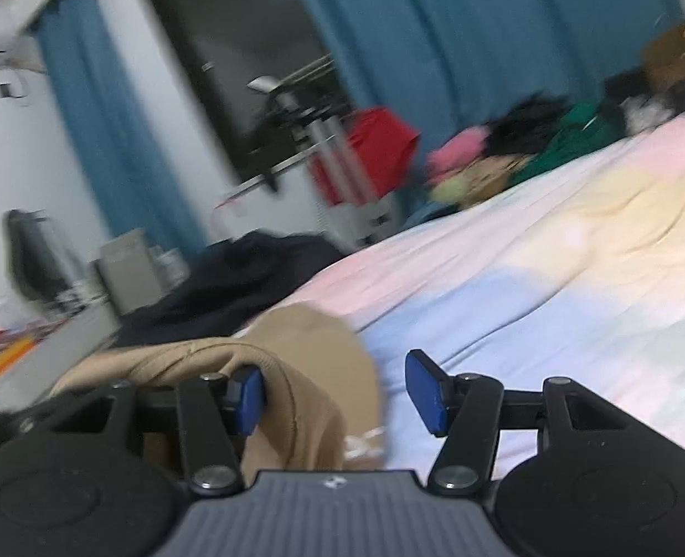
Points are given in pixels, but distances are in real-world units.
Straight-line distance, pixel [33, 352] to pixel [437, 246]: 123 cm.
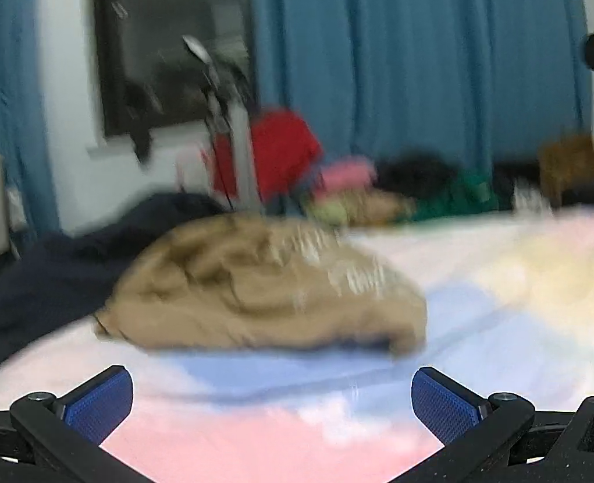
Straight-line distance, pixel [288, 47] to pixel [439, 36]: 69 cm.
